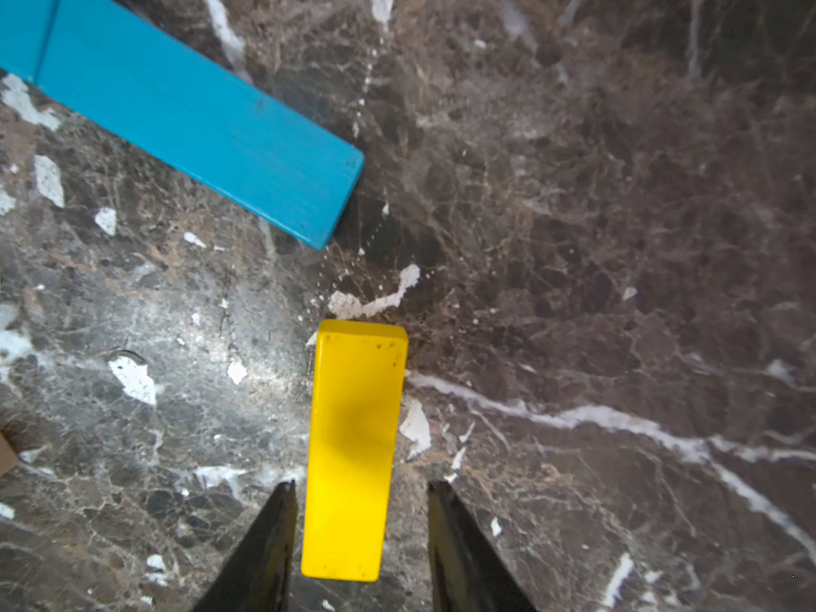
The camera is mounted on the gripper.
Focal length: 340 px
In the left-right direction, how far is the yellow block @ (356, 424) from the fingers in mm?
left: 2
What distance is the yellow block @ (356, 424) from the camera at in mm? Digits only.
106
